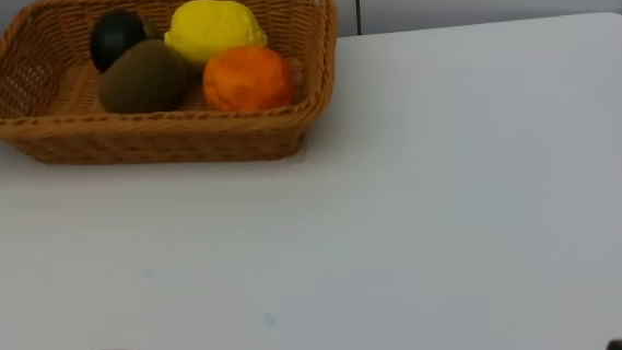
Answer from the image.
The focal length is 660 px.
### The orange near 246,79 is the goal: which vertical direction on screen gets the yellow lemon there?
[a] down [b] up
a

### Looking at the gripper camera image, is the orange near 246,79 wider than 1 inch?
[a] Yes [b] No
a

### Should the yellow lemon be moved right or left so that it lands in the horizontal middle of the photo?
[a] left [b] right
b

